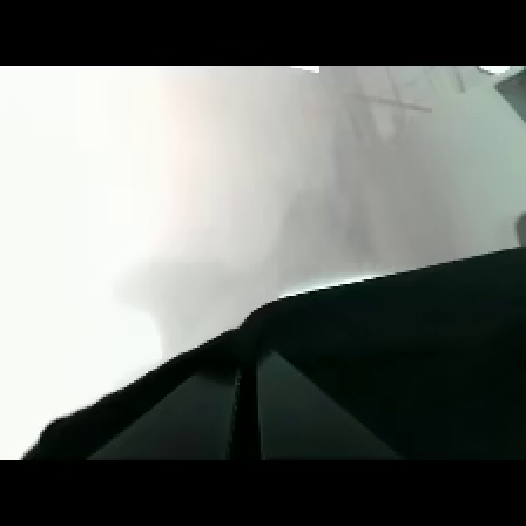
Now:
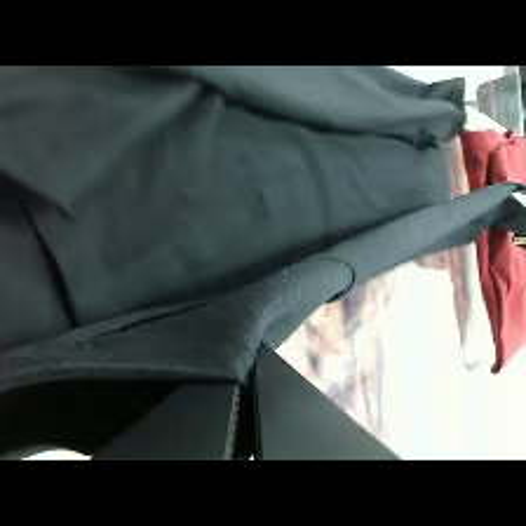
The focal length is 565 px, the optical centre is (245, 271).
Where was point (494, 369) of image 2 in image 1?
out of view
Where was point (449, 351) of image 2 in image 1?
out of view
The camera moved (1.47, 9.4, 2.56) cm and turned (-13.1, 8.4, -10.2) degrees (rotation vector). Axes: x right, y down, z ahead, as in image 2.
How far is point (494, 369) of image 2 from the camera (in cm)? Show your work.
Same point in image 1: out of view, so can't triangulate
Estimated depth ≈ 81.8 cm
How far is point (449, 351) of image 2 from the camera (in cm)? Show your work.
Same point in image 1: out of view, so can't triangulate
Estimated depth ≈ 72.2 cm
